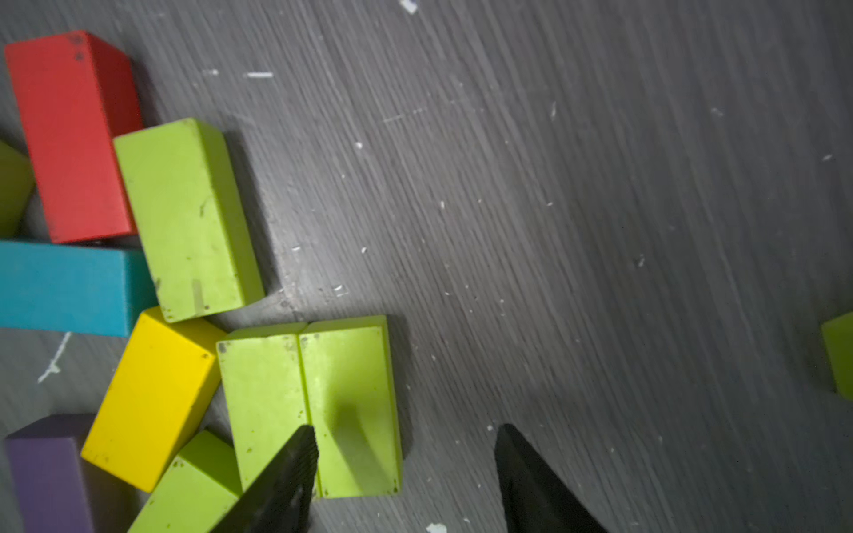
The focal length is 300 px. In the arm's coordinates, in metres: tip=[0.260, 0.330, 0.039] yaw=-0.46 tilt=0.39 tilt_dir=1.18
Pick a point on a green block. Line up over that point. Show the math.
Green block: at (350, 406)
Going straight down, the gripper lands at: (415, 401)
Error right in the picture: about -0.022 m
Error up in the picture: about 0.005 m
Picture right, in the arm's axes = (cos(yaw), sin(yaw)) = (cos(-0.46), sin(-0.46)) = (0.896, -0.444)
Picture up, in the arm's axes = (-sin(yaw), cos(yaw)) = (0.444, 0.896)
Move = error right * picture right + error up * picture up = -0.022 * (0.896, -0.444) + 0.005 * (0.444, 0.896) = (-0.017, 0.014) m
New position = tip + move = (0.260, 0.330) + (-0.017, 0.014) = (0.243, 0.344) m
Distance to move = sqrt((-0.017)^2 + 0.014^2) = 0.022 m
Lined up before the move (within 0.02 m)? 0.022 >= 0.02, so no
